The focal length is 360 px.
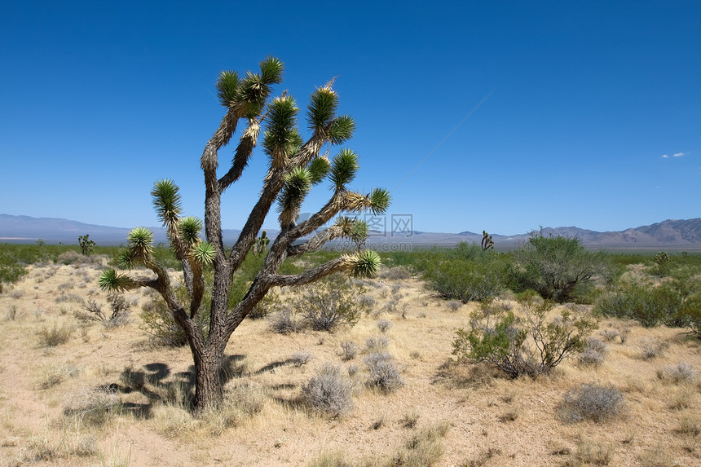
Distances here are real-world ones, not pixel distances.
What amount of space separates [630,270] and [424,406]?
31223 mm

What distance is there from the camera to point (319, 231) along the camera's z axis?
645cm

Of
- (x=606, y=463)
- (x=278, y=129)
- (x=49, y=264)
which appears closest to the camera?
(x=606, y=463)

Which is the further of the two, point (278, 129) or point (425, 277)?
point (425, 277)

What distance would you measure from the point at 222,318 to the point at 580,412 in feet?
18.5

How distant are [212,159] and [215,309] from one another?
250 centimetres

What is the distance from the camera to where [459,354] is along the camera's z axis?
7996 mm

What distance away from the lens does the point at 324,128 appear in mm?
6828

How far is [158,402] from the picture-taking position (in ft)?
20.7

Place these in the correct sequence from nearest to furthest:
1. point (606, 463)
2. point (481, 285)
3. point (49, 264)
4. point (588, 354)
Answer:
point (606, 463)
point (588, 354)
point (481, 285)
point (49, 264)

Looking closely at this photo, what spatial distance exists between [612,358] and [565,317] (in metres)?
2.21

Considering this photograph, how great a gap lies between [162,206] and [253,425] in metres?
3.65

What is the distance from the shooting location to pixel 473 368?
7203mm

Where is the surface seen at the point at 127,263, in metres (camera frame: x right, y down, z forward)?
(-3.52, 0.48, 5.69)

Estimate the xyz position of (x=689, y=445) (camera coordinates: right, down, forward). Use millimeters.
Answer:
(4047, 2526, 4293)

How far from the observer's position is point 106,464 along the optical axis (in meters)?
4.02

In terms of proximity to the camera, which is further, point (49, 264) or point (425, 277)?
point (49, 264)

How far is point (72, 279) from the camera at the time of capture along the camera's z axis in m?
20.4

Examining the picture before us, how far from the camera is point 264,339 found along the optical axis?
32.6 ft

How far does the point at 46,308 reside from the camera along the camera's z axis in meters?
13.1

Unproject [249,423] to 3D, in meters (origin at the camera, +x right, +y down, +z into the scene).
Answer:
(-1.54, 2.89, 5.48)

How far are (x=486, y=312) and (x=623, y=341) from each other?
12.4 feet

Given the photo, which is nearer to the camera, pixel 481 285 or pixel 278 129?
pixel 278 129
